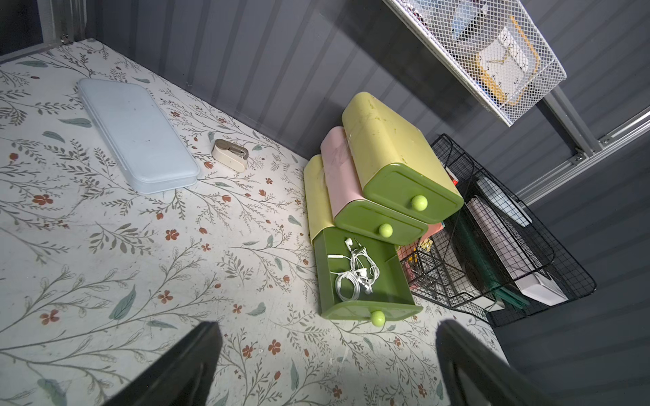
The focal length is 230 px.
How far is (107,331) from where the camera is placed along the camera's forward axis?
0.221 metres

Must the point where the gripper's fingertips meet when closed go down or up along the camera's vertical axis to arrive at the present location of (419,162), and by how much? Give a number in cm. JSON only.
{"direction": "up", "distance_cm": 10.8}

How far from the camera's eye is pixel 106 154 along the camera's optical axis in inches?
12.70

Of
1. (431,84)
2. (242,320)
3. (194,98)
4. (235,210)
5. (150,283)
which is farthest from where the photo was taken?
(431,84)

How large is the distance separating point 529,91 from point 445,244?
42.1cm

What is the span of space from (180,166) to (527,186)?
97.0cm

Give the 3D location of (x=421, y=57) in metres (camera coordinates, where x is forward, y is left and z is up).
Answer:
(0.499, -0.211, 0.299)

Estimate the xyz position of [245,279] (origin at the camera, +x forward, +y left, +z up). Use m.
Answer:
(0.329, 0.115, -0.104)

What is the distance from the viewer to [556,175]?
69.6 cm

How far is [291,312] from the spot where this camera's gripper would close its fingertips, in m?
0.270

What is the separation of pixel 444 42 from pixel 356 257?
39.7cm

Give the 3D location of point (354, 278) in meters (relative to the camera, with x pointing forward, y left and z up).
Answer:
(0.428, -0.056, -0.134)

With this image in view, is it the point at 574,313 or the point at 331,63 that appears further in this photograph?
the point at 574,313

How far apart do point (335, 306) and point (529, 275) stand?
486 millimetres

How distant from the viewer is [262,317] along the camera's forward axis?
31.2 centimetres

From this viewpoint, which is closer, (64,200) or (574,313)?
(64,200)

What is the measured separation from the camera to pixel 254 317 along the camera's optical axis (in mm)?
306

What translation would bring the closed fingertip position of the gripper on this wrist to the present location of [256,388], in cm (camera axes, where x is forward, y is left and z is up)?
(16.5, 7.9, -15.0)

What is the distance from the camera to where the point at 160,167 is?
32.5 centimetres

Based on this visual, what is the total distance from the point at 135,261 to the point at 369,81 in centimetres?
53.5

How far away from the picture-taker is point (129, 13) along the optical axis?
44.2 cm

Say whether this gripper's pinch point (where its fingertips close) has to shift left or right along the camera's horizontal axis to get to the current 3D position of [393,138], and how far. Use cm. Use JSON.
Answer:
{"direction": "right", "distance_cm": 10.5}

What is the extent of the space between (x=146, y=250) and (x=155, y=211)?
5.7 centimetres

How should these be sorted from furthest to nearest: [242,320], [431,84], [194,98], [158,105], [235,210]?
[431,84] > [194,98] > [158,105] > [235,210] > [242,320]

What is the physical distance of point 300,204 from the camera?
0.498 metres

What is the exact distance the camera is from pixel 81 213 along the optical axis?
26.5 cm
